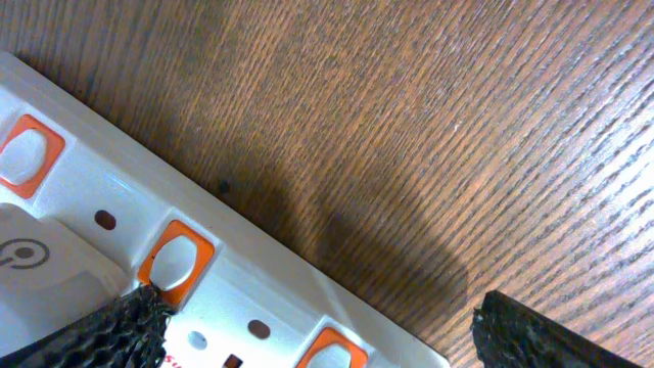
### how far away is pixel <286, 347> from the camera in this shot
9.4 cm

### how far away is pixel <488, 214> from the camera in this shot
9.3 cm

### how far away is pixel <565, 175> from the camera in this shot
8.6 cm

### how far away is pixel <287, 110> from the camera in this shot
9.7 cm

